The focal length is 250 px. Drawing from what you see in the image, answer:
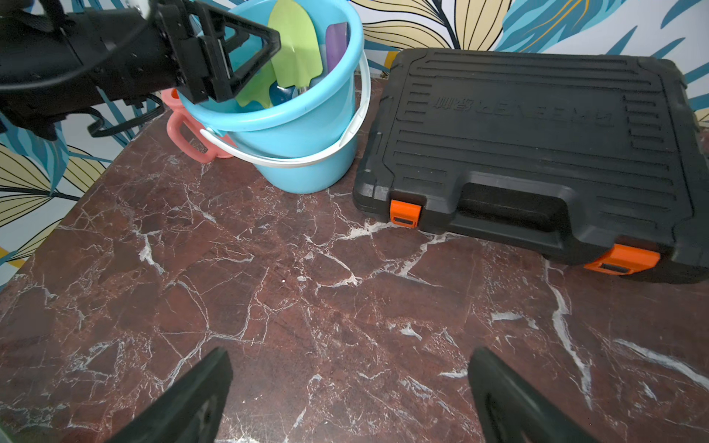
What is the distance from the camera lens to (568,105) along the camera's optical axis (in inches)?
12.29

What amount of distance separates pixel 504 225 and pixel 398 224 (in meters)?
0.12

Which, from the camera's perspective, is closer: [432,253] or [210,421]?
[210,421]

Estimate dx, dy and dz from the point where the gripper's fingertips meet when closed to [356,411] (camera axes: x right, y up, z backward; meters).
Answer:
(0.008, -0.151, -0.184)

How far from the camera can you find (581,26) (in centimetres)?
34.9

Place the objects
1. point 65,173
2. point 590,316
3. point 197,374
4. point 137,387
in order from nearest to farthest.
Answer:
1. point 197,374
2. point 590,316
3. point 137,387
4. point 65,173

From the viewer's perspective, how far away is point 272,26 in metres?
0.34

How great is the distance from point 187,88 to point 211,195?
0.815 ft

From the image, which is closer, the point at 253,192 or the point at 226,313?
the point at 226,313

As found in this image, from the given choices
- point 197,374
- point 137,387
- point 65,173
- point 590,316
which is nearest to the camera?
point 197,374

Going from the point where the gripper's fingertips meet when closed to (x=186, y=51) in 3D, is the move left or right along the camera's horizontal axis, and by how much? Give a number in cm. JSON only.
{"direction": "left", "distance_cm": 13.2}

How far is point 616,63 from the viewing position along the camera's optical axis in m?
0.33

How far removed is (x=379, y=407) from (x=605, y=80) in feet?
1.55

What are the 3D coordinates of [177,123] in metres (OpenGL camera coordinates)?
(-0.261, 0.136, -0.381)

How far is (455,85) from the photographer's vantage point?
0.35 m

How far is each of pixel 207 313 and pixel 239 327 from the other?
5.5cm

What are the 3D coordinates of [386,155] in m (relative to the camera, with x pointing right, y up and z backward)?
(0.050, 0.075, -0.321)

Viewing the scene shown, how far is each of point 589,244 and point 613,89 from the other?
0.678ft

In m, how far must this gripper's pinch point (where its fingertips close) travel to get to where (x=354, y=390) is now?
0.23

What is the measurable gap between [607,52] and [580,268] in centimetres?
30.1

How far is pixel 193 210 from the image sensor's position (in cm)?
43.2

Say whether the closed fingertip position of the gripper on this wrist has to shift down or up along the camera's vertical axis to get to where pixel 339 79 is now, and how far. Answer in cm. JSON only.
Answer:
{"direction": "up", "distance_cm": 17.6}

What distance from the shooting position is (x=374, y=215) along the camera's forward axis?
1.106 ft

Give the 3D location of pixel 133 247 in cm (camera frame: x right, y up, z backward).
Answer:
(-36.3, -4.6, -41.9)

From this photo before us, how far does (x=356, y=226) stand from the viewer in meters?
0.37

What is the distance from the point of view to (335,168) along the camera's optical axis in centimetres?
35.6

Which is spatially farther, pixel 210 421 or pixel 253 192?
pixel 253 192
